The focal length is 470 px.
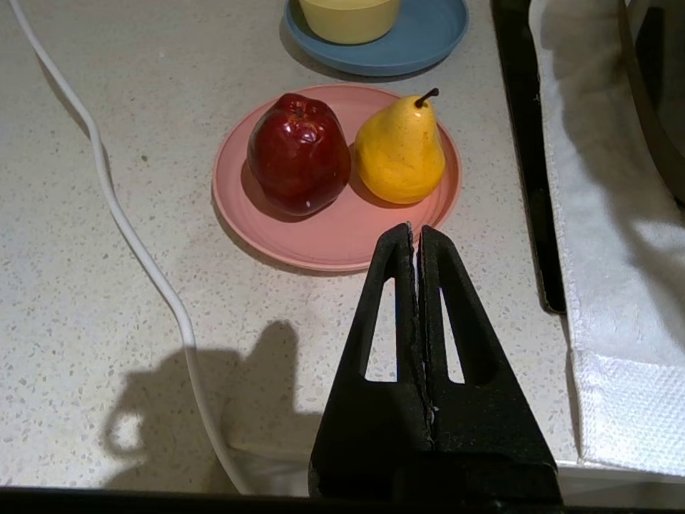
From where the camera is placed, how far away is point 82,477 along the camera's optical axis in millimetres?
283

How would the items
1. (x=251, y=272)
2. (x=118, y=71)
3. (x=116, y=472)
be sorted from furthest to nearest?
(x=118, y=71), (x=251, y=272), (x=116, y=472)

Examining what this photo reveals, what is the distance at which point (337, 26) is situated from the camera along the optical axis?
18.64 inches

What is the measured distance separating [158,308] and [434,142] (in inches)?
9.20

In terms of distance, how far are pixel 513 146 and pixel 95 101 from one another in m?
0.401

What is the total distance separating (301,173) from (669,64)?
10.95 inches

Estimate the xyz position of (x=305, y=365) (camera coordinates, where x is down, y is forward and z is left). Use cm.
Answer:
(7.3, 31.5, 2.5)

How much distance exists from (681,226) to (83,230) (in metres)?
0.476

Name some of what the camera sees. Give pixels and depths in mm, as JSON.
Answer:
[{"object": "pink plate", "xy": [335, 236], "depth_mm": 364}]

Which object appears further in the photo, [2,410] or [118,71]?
[118,71]

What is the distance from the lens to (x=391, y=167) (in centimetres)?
34.5

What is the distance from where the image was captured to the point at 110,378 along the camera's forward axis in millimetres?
316

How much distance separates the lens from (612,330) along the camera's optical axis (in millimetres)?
317

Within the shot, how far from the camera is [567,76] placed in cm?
44.4

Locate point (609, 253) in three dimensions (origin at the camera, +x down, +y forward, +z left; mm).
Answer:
(-3, 342, -203)

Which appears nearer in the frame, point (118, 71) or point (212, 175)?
point (212, 175)

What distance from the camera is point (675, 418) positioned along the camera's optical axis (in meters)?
0.289

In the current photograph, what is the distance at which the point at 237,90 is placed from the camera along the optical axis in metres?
0.466
